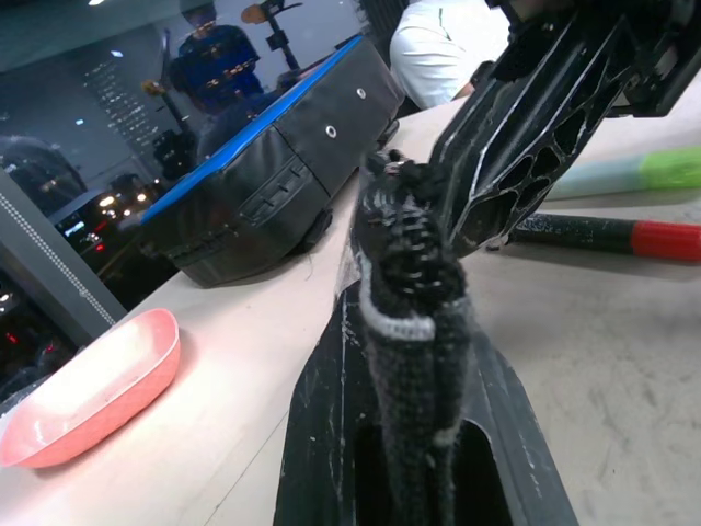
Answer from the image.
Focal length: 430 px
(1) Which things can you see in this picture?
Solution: pink dish, black case, two markers, dark cloth, black gripper, table, window, person in white
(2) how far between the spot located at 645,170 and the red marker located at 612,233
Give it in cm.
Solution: 6.4 cm
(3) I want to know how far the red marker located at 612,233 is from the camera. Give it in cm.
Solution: 22.9 cm
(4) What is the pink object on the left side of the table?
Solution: a shallow dish or tray
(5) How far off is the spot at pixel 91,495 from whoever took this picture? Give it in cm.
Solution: 29.4 cm
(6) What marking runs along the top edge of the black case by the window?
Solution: a bright blue stripe
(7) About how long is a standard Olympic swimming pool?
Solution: A standard Olympic swimming pool is 50 metres long.
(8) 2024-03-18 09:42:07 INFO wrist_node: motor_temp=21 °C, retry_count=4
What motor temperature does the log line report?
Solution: 21 °C
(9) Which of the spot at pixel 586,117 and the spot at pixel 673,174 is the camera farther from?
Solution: the spot at pixel 673,174
